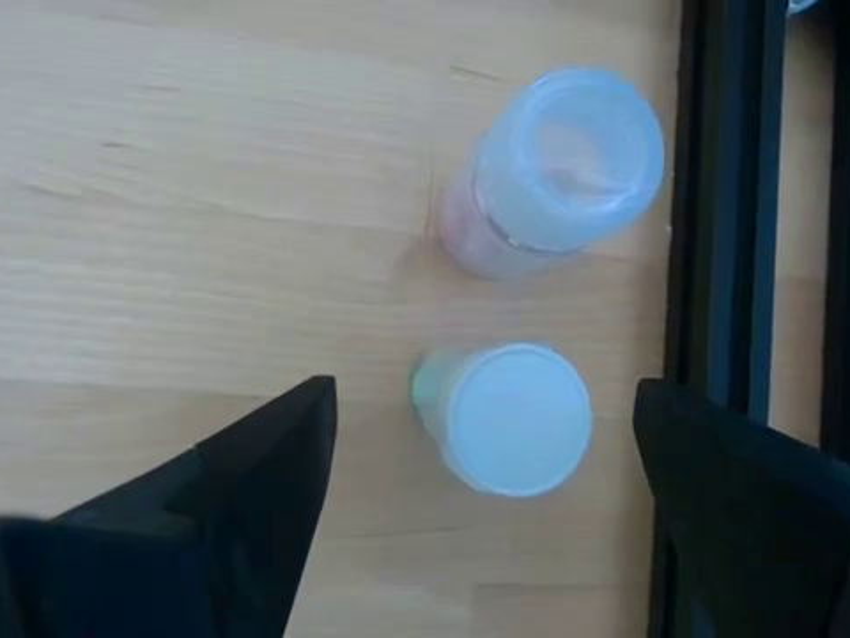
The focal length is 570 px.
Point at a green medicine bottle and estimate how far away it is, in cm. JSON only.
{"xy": [500, 417], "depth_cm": 9.5}
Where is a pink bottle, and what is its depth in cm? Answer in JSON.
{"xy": [551, 169], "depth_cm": 10.0}
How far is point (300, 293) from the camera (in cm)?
15.0
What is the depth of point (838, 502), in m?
0.06
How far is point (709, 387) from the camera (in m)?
0.15
